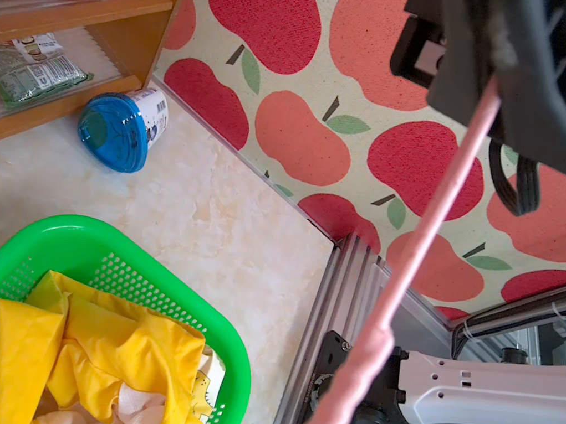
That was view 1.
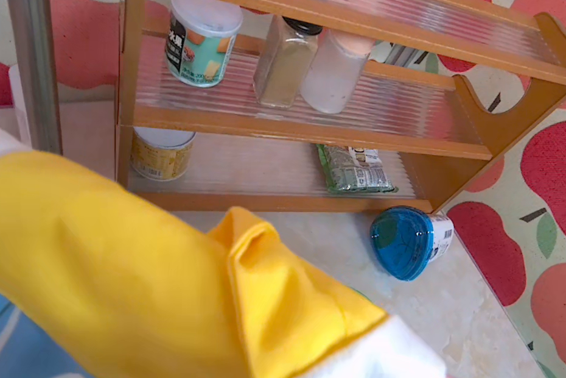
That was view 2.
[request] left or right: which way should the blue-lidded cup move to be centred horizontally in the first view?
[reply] right
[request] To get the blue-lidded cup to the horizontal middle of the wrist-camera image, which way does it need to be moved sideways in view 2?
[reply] left
